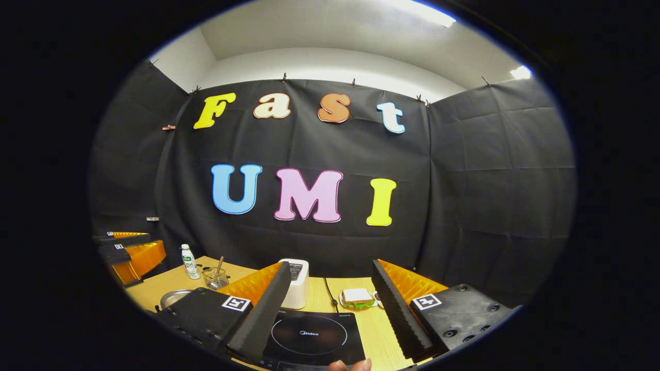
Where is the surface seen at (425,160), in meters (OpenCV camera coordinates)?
(0.666, -0.230, 1.014)

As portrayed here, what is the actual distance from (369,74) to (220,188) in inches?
64.98

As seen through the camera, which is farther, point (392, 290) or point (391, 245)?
point (391, 245)

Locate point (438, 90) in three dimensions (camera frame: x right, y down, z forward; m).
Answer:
(1.202, -1.245, 1.228)

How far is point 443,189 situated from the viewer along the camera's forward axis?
2.943 feet

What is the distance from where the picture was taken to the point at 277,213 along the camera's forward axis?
889 mm

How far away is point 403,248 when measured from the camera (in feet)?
3.063

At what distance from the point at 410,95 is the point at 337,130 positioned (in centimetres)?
92.3

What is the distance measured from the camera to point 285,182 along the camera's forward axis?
91.0cm

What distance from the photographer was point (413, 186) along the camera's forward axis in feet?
3.208

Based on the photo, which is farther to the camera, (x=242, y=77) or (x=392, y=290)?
(x=242, y=77)

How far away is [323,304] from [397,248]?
0.633 m

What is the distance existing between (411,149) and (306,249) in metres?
0.990

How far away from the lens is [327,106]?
100.0 cm

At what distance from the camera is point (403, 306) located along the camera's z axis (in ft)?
0.203

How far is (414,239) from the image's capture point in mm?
947

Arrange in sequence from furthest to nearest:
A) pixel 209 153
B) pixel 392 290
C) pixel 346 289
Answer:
pixel 209 153 → pixel 346 289 → pixel 392 290

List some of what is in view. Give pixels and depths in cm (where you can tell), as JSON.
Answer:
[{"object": "plate", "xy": [342, 300]}, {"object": "wire basket", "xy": [215, 277]}, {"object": "small bottle", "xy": [187, 262]}, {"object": "white toaster", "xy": [298, 282], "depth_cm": 45.8}, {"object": "black induction cooktop", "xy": [309, 333]}]
